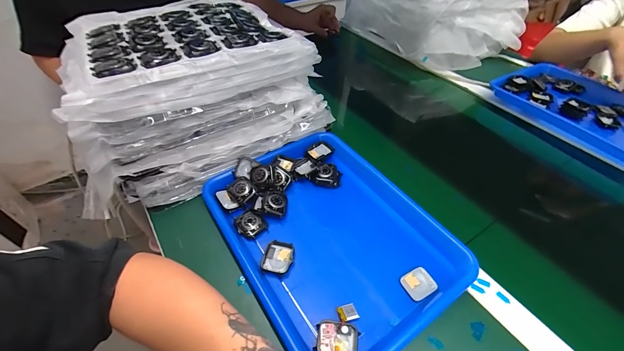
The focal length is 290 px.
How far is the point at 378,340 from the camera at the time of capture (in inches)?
12.60

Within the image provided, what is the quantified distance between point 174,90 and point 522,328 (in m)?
0.52

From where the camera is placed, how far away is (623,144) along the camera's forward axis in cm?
55.9

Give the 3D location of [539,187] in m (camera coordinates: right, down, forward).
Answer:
(0.736, 0.038, 0.932)

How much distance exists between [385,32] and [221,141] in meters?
0.60

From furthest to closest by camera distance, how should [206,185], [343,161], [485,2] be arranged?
[485,2], [343,161], [206,185]

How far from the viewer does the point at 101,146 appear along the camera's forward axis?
37.7 centimetres

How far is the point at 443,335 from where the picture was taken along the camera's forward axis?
1.073 feet

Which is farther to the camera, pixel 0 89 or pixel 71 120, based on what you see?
pixel 0 89

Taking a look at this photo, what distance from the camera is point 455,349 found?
32.0 centimetres

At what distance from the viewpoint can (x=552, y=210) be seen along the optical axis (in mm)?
782

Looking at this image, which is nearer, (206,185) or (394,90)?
(206,185)

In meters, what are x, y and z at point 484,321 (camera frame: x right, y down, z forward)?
(0.203, 0.172, 0.339)

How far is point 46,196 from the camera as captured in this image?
4.332 ft

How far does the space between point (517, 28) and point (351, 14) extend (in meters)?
0.45

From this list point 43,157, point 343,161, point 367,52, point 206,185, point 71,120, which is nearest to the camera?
point 71,120

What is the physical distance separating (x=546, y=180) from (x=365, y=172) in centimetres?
79.6

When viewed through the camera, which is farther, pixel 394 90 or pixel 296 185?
pixel 394 90

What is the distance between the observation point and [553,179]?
903 millimetres

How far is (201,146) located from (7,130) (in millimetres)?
1267

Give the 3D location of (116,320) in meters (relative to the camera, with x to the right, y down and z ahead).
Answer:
(-0.180, 0.133, 0.265)

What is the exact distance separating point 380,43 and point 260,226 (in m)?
0.71

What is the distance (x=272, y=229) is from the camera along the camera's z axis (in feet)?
1.38
